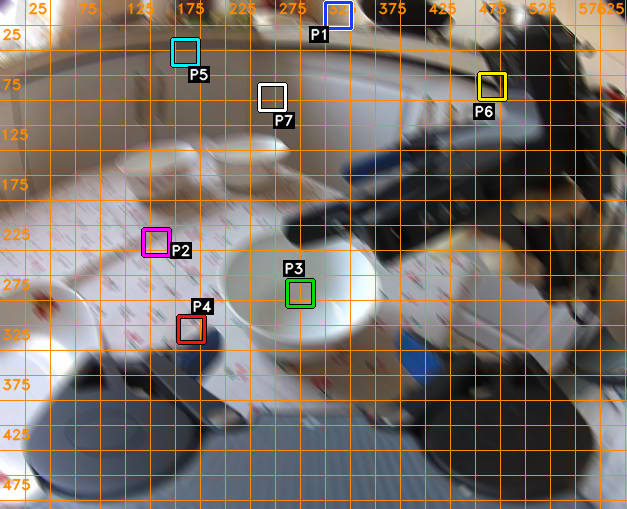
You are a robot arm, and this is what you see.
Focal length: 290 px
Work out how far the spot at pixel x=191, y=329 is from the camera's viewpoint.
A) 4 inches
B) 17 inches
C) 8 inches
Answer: C
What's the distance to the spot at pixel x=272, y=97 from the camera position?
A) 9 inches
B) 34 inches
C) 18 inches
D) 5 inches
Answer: B
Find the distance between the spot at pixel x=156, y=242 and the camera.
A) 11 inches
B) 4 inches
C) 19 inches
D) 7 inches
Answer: A
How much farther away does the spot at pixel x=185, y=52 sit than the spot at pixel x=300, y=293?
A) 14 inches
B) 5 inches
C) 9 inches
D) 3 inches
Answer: A
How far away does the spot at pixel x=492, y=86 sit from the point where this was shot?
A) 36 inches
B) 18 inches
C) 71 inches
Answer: B
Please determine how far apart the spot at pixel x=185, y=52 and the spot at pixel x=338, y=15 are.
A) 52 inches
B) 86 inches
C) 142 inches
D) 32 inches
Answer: D
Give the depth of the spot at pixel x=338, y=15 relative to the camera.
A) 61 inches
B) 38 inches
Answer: B
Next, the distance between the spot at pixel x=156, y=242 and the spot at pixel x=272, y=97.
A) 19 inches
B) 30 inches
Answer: B
